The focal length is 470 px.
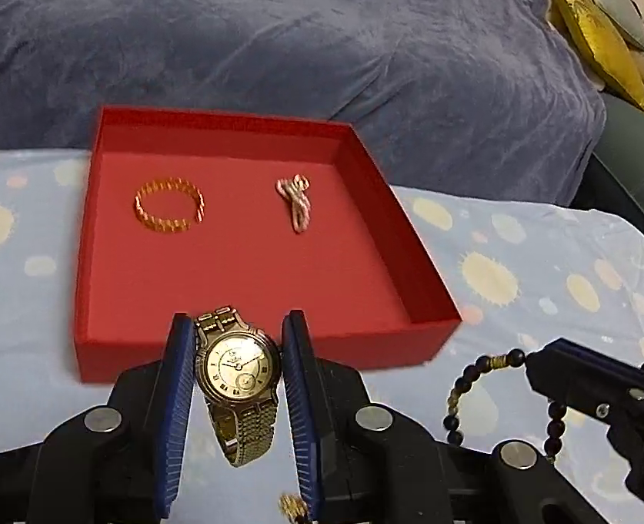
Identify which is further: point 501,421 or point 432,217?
point 432,217

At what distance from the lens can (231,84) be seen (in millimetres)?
769

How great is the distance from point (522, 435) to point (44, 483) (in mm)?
346

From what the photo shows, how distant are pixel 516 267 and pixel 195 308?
327mm

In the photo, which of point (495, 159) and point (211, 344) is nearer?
point (211, 344)

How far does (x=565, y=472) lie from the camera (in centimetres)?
30.4

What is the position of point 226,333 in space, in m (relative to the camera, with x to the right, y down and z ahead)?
(-0.024, 0.019, 0.122)

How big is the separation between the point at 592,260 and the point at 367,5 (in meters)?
0.759

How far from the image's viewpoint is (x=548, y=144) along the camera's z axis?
3.495 feet

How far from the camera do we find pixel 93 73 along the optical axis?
2.235ft

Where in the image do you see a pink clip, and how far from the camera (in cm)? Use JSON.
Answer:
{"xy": [295, 203], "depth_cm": 40.8}

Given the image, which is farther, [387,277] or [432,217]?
[432,217]

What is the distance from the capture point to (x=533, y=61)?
1091mm

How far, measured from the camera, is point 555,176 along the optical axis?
110.8 centimetres

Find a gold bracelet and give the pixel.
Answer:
(168, 206)

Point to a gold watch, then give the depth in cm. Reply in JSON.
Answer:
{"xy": [238, 372], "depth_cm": 11.8}

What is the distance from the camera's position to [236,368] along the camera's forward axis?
0.118 metres

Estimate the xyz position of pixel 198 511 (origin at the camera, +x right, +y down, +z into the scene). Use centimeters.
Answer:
(-6.0, 13.4, 22.3)

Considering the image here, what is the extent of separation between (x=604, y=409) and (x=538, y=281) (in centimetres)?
34.5

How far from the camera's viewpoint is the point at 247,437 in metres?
0.123
